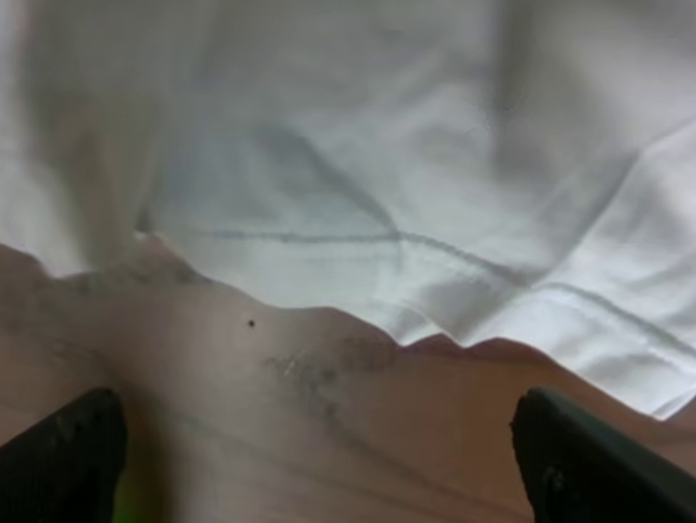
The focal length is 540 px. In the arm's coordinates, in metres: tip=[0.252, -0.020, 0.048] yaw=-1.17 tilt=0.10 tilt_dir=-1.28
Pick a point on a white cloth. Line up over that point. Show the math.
White cloth: pixel (475, 132)
Going straight down, the gripper lands at: (298, 262)
Offset right in the picture ≈ 0.044 m
Offset up in the picture ≈ 0.035 m
Picture right, in the arm's axes = (cos(yaw), sin(yaw)) = (cos(-1.17), sin(-1.17)) = (0.390, -0.921)
Picture up, in the arm's axes = (-sin(yaw), cos(yaw)) = (0.921, 0.390)
Move = offset right × picture right + offset up × picture up = 0.044 × (0.390, -0.921) + 0.035 × (0.921, 0.390) = (0.049, -0.027) m
New position = tip + move = (0.252, -0.020) + (0.049, -0.027) = (0.301, -0.047) m
Distance to move = √(0.049² + (-0.027)²) = 0.056 m
Already lined up (within 0.02 m)? 0.056 ≥ 0.02, so no
